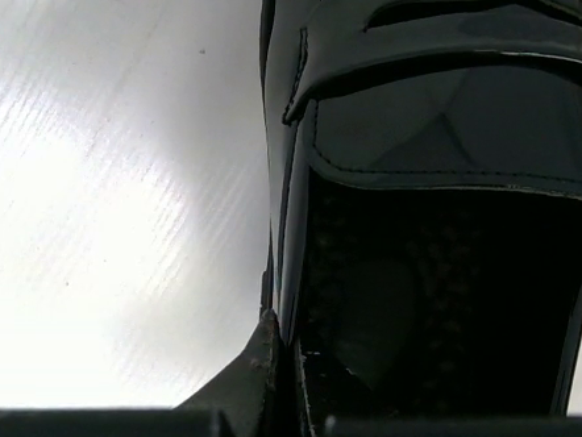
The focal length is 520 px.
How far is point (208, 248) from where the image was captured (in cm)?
25.7

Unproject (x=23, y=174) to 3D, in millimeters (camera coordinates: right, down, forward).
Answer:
(-112, -18, 215)

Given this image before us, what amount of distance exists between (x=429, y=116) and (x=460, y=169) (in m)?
0.014

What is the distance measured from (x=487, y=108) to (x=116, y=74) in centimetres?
15.2

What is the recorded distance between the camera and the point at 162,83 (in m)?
0.215

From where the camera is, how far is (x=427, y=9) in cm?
12.5

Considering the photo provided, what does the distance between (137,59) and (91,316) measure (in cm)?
12.8

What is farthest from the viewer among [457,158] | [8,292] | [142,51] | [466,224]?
[8,292]

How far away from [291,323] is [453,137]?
5.3 centimetres

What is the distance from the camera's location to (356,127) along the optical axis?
11.6 centimetres

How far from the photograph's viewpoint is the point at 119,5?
0.649 ft

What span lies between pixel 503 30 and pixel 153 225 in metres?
0.174

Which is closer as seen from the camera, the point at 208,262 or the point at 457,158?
the point at 457,158

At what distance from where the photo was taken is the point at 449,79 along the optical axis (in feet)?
0.376

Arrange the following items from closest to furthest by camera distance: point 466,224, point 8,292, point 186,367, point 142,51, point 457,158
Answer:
point 457,158
point 466,224
point 142,51
point 8,292
point 186,367

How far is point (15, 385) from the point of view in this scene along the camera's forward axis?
0.857ft

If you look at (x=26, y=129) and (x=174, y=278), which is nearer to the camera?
(x=26, y=129)

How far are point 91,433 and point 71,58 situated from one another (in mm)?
198

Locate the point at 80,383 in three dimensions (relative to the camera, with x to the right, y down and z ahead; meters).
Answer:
(-0.115, 0.090, 0.273)

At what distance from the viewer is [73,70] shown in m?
0.203

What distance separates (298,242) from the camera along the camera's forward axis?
0.121 meters

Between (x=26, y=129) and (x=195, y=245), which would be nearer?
(x=26, y=129)

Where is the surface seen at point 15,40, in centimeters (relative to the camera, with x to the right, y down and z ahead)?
(-10.2, -6.6, 19.3)
